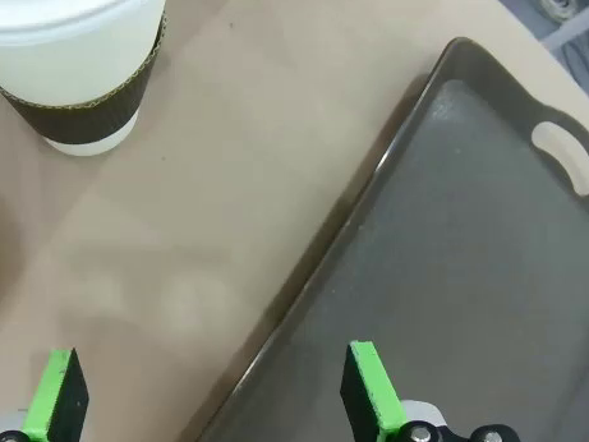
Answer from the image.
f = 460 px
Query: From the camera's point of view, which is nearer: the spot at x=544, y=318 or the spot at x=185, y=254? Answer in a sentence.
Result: Weighing the spot at x=544, y=318 against the spot at x=185, y=254 for camera distance, the nearer is the spot at x=185, y=254.
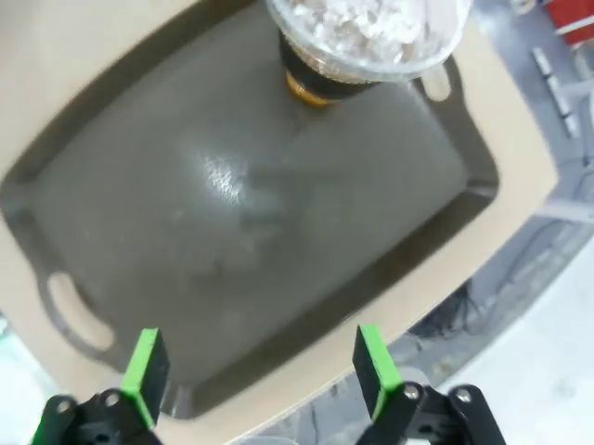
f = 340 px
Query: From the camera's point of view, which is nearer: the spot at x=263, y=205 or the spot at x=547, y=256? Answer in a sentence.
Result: Weighing the spot at x=263, y=205 against the spot at x=547, y=256 for camera distance, the nearer is the spot at x=263, y=205.
